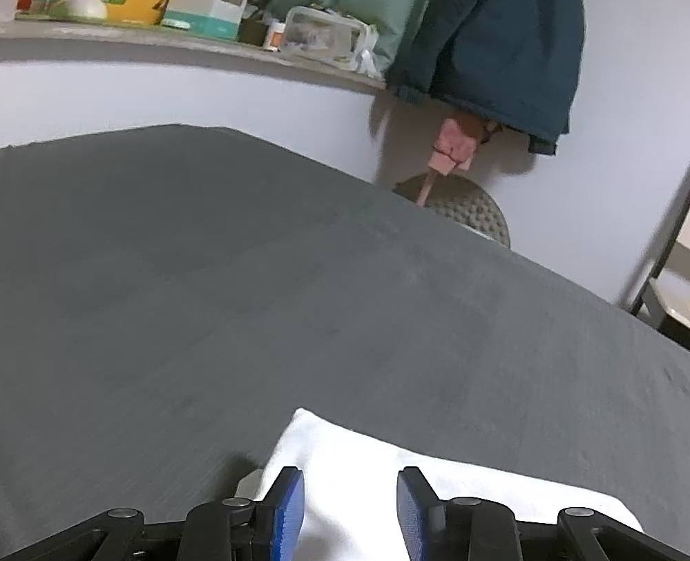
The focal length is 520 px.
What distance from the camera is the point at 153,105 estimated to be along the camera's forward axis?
721 millimetres

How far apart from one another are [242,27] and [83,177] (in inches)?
40.23

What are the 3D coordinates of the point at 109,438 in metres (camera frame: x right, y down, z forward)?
(-0.105, 0.067, 0.206)

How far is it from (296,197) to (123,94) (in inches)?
12.16

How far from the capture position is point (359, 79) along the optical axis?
133.4 centimetres

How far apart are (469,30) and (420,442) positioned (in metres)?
1.347

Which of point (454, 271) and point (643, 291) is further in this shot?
point (643, 291)

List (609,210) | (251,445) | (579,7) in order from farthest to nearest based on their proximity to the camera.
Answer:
(609,210) → (579,7) → (251,445)

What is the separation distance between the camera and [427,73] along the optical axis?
1.409 metres

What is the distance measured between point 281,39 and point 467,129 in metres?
0.600

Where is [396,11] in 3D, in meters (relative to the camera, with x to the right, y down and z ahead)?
(0.144, -0.776, 1.349)

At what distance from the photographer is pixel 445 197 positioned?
182.2cm

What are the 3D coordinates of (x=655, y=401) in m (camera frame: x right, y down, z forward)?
(0.311, 0.109, 0.444)

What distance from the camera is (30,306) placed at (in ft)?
0.866

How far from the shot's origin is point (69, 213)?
0.381 metres

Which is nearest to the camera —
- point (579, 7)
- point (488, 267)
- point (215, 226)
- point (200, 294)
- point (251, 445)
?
point (251, 445)

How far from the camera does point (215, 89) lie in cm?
84.6

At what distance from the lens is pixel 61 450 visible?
0.189m

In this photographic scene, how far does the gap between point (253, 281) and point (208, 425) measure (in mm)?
158

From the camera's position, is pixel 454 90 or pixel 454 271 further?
pixel 454 90

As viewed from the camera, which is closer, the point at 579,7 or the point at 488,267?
the point at 488,267

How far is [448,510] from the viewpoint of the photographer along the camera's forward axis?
0.095 metres

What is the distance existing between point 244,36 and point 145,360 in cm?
126.8
